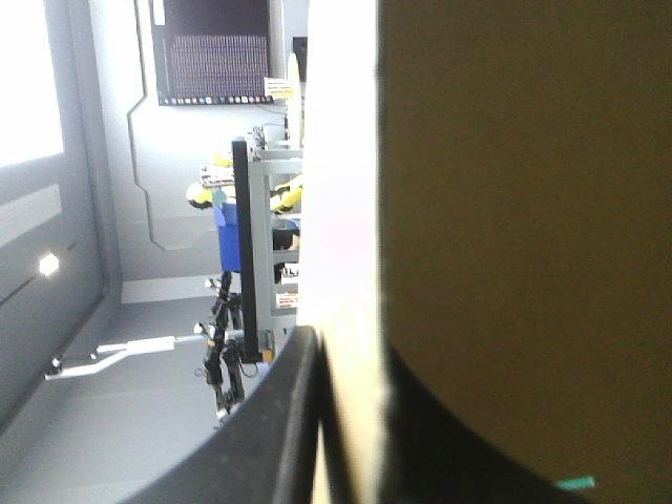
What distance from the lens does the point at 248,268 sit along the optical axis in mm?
1660

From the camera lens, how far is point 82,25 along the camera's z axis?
4514 mm

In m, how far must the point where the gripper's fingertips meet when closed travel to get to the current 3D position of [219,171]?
2.213

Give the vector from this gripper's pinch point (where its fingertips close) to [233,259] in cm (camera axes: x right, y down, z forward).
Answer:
(-38.4, 10.0, 190.1)

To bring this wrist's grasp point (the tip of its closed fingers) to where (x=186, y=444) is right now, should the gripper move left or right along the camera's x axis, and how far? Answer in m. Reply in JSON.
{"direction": "left", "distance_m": 1.025}

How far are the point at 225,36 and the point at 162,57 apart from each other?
0.605 m

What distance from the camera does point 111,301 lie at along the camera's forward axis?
17.029 feet

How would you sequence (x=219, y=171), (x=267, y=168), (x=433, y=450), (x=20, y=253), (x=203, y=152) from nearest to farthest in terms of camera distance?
(x=433, y=450) → (x=267, y=168) → (x=219, y=171) → (x=20, y=253) → (x=203, y=152)

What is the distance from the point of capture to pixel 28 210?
389.4 cm

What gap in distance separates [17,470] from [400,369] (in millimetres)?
4312

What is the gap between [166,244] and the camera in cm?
529.5

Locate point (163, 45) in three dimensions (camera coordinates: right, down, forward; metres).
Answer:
(-1.532, -1.644, 4.755)

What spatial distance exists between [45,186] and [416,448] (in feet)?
15.192

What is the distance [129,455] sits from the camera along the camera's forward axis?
3.600 meters

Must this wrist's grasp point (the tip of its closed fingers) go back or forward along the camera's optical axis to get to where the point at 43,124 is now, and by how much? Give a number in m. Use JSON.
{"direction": "forward", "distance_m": 3.938}

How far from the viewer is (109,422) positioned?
385.2 centimetres

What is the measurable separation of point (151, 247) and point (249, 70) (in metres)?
2.017

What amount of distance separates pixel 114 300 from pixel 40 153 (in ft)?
5.871

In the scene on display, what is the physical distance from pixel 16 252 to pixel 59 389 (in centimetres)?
117.6

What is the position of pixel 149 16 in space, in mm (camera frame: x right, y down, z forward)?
(-1620, -1871, 4660)

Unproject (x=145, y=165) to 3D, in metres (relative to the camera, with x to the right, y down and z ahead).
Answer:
(-1.791, -0.586, 5.014)

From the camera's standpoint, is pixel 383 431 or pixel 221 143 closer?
pixel 383 431

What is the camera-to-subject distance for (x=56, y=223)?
4.291 m

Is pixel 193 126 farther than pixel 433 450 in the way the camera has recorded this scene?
Yes

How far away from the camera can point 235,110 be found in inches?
198.49

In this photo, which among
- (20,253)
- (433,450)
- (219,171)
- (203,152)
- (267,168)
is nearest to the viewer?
(433,450)
